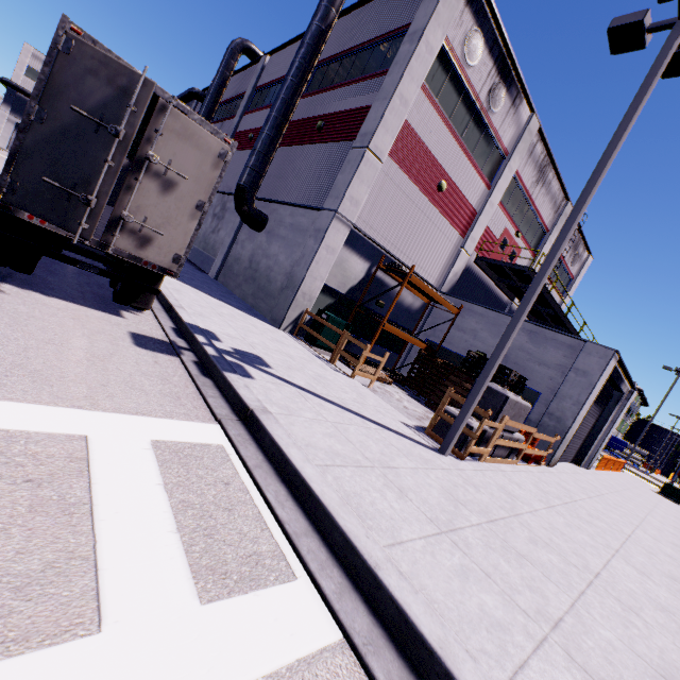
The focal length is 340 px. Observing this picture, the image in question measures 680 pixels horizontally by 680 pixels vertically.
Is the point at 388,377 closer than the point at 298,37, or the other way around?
the point at 388,377

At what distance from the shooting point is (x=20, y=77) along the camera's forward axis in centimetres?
4941

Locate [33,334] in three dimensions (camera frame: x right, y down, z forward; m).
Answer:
(-4.05, -0.08, 4.50)

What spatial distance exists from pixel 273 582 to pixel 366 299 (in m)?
13.4

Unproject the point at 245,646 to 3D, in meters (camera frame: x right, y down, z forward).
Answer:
(-0.59, 1.93, 2.14)

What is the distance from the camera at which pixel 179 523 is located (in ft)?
9.09

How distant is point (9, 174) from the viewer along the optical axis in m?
4.95

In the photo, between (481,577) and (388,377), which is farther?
(388,377)

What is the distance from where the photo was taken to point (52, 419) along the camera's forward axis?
126 inches

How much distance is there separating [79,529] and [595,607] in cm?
567

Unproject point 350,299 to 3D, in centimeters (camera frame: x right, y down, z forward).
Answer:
(45, -181, 1502)

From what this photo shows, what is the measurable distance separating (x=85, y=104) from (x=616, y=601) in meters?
10.3

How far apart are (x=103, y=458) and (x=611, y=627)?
5801 millimetres

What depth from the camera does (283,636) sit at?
7.56ft

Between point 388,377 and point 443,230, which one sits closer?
point 388,377

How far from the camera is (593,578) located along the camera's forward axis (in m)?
5.02

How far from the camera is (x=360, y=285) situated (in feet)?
48.9

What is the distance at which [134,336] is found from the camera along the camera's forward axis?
6121 mm

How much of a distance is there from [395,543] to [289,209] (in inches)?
580

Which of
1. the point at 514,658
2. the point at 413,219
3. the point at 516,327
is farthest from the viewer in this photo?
the point at 413,219

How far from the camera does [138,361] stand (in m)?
5.22

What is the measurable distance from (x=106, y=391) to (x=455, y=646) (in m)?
4.29

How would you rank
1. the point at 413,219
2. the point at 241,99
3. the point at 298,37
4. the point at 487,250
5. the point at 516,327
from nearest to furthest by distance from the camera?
the point at 516,327 < the point at 413,219 < the point at 487,250 < the point at 298,37 < the point at 241,99
